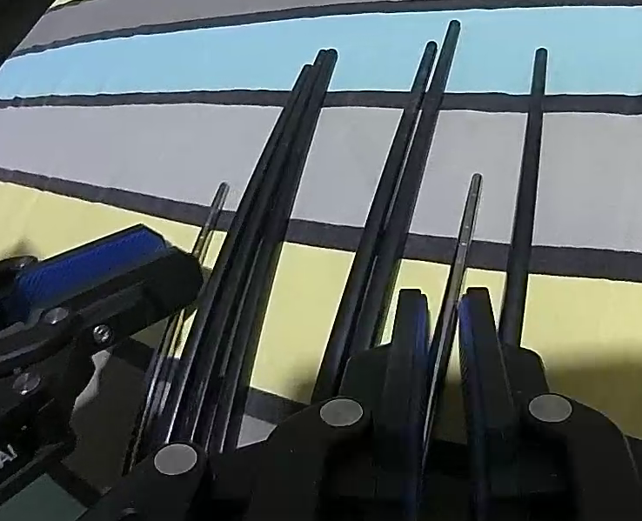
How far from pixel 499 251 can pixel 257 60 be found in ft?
0.449

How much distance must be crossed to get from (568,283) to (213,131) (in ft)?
0.464

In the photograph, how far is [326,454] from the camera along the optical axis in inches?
2.97

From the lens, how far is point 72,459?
0.160m

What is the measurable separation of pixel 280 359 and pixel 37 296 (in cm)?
7.4

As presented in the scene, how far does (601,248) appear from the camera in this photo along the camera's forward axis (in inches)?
4.71

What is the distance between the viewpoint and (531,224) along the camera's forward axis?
0.131 metres

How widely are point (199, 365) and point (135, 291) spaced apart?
0.029 m

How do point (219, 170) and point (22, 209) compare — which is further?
point (22, 209)

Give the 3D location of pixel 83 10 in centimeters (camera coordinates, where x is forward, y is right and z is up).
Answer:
(34.0, -18.6, 17.2)

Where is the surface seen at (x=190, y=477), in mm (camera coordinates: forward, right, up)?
(72, -20, -32)

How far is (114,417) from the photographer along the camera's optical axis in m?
0.160

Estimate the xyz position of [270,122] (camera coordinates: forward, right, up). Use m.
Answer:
(0.191, -0.019, 0.049)

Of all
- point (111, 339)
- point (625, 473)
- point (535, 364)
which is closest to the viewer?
point (625, 473)

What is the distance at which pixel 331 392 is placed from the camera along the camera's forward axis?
133 millimetres

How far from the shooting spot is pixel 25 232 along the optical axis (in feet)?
0.754

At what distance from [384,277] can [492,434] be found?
0.230ft

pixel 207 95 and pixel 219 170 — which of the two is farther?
pixel 207 95

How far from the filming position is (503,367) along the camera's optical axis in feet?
0.293

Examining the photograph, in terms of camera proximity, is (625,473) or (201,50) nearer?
(625,473)

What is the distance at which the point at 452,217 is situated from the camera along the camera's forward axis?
14.2 centimetres

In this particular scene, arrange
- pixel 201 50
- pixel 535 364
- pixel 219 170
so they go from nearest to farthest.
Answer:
1. pixel 535 364
2. pixel 219 170
3. pixel 201 50

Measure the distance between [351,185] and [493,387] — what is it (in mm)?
90
